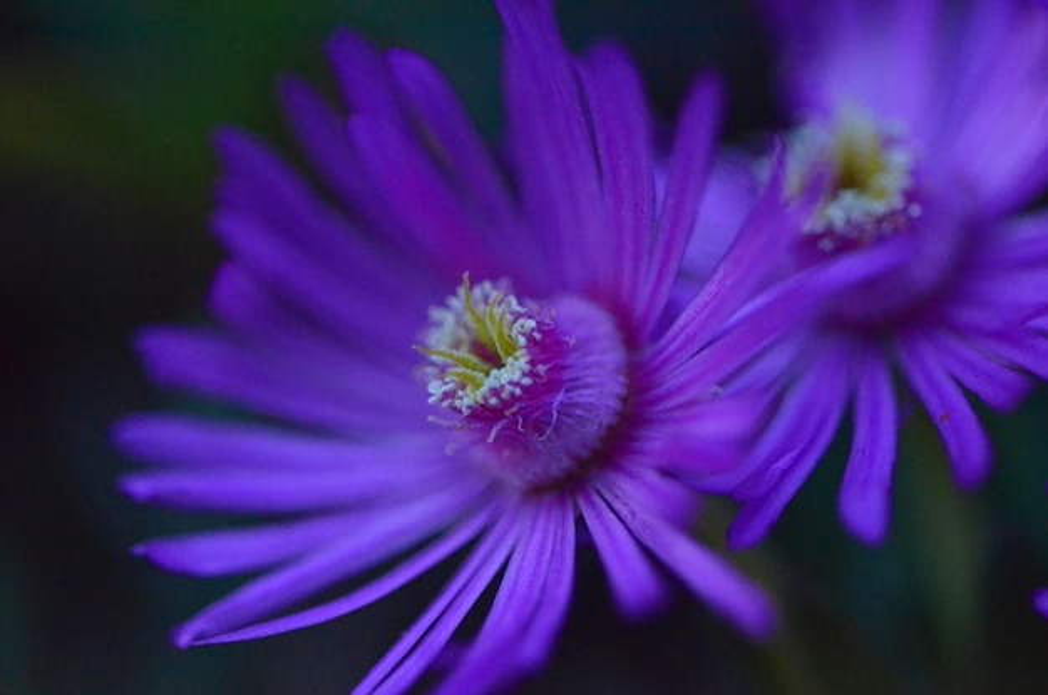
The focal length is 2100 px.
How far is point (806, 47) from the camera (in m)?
0.146
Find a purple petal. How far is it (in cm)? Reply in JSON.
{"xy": [256, 446], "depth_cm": 13.4}
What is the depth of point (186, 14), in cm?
16.1
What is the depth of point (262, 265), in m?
0.134
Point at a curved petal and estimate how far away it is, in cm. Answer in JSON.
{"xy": [869, 451], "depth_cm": 11.2}
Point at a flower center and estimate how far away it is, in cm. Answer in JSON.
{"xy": [524, 380], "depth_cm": 12.4}
